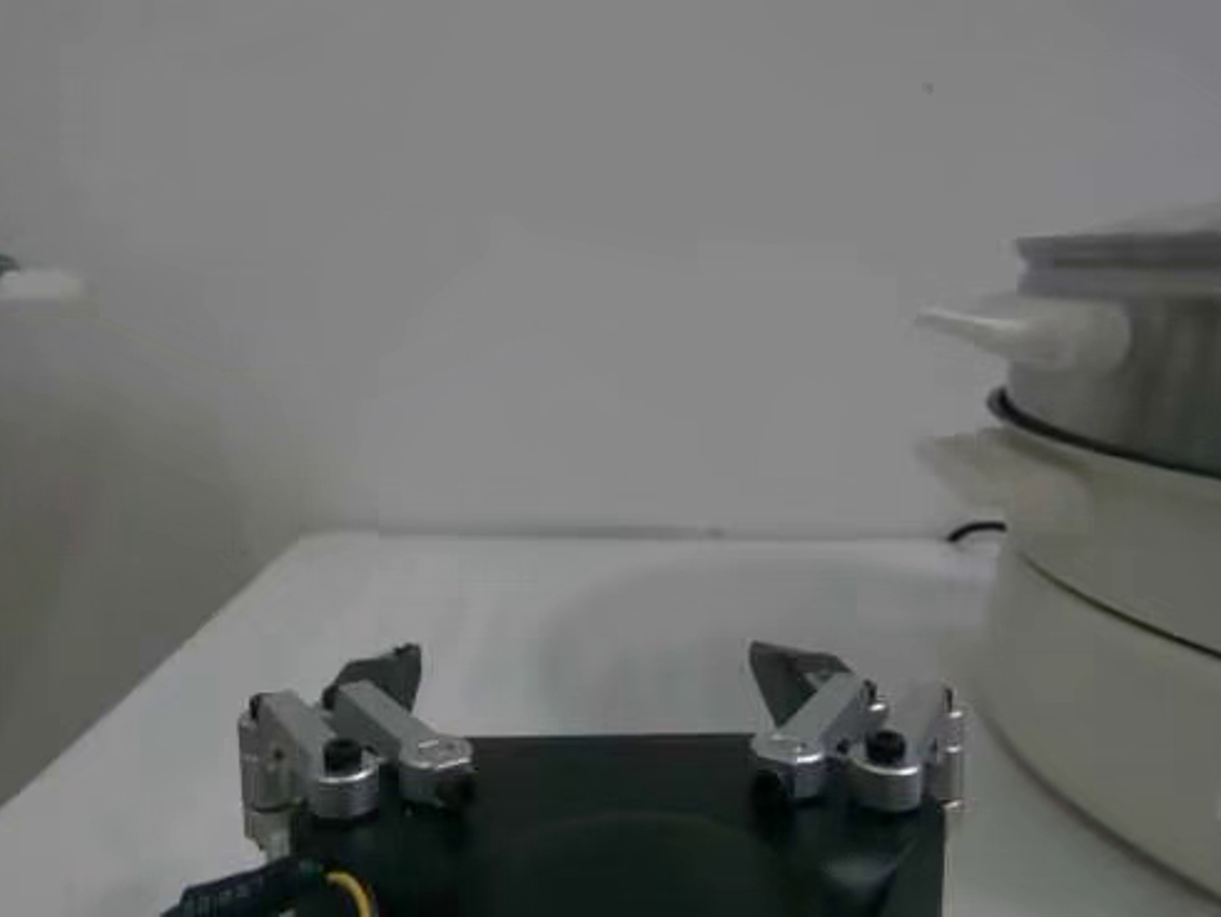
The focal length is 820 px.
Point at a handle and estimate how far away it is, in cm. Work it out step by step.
Location: (1055, 335)
Edge pixels: (917, 322), (1128, 341)
Apparent size = sqrt((1128 - 917)^2 + (341 - 322)^2) = 212 px
True size ≈ 7.6 cm
Depth = focal length * true size / apparent size = 820 * 7.6 / 212 = 29.4 cm
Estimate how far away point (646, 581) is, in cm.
55.4
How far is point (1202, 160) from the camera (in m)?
0.548
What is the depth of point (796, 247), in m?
0.583
